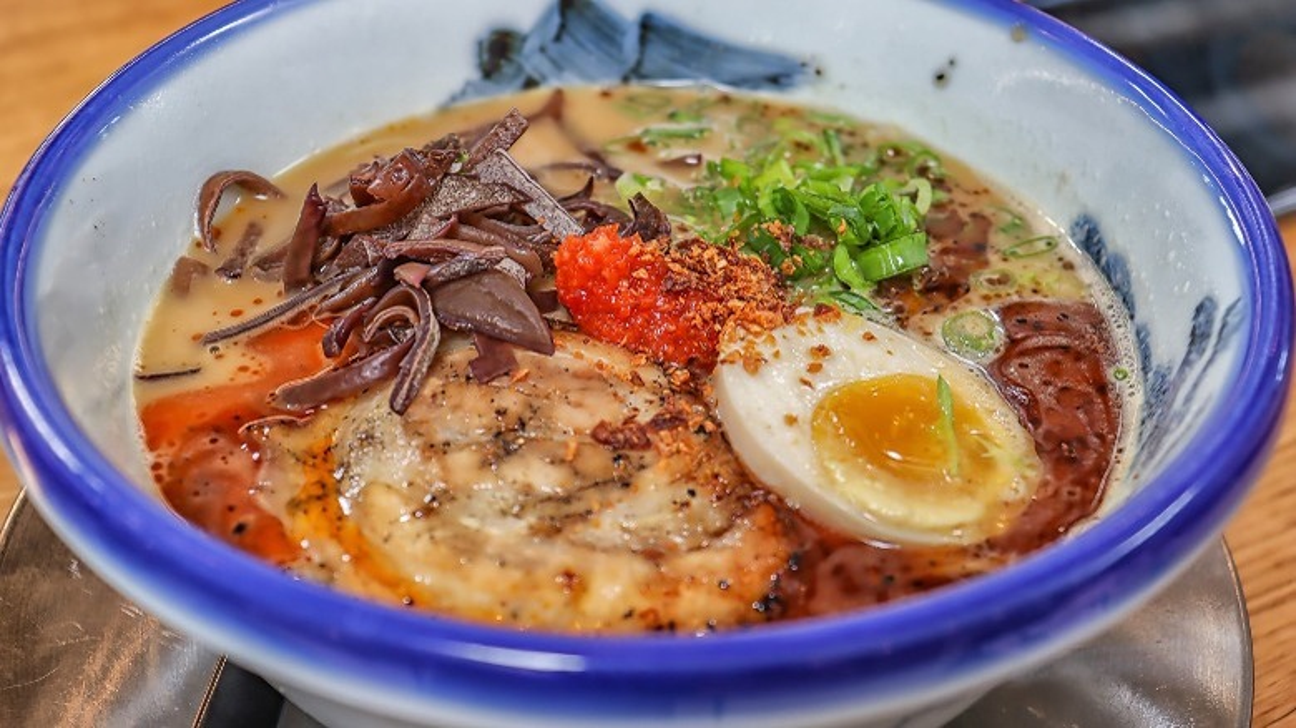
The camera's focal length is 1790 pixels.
the soft-boiled egg at (873,431) camera range	0.281 m
the soft-boiled egg at (873,431) end-to-end length	0.053 m
